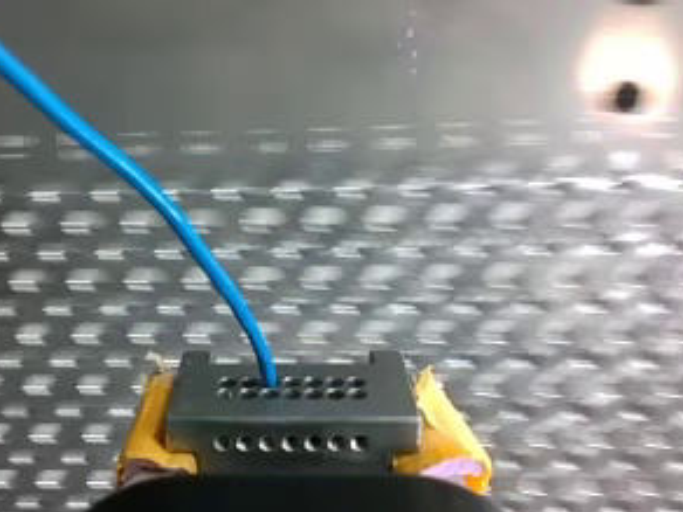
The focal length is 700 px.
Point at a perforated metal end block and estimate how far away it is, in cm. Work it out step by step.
Pixel: (328, 424)
Edges: (169, 411), (417, 411)
Span in the image = 417 - 169 = 248 px
Physical span ≈ 4.0 cm
Distance = focal length * physical span / span in the image = 700 * 4.0 / 248 = 11.3 cm
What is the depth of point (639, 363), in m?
0.238
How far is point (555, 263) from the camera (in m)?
0.228
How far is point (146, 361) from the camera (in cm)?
25.1
